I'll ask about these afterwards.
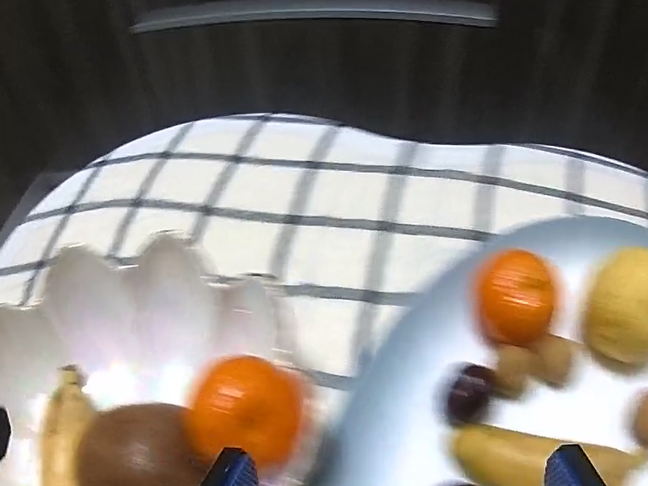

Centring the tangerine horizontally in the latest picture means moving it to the left.
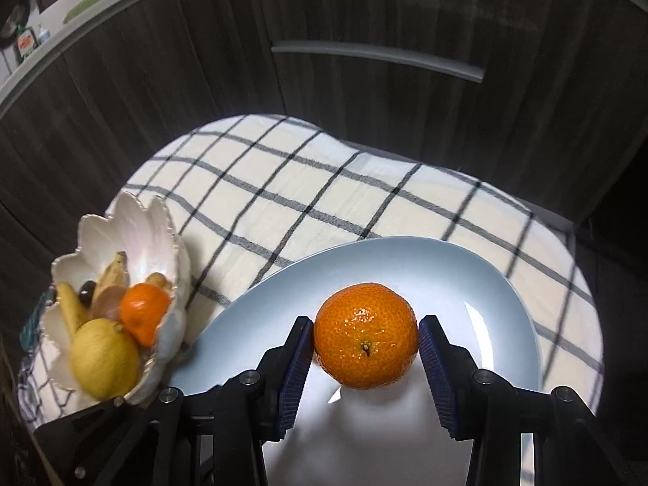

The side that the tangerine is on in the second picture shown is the left.
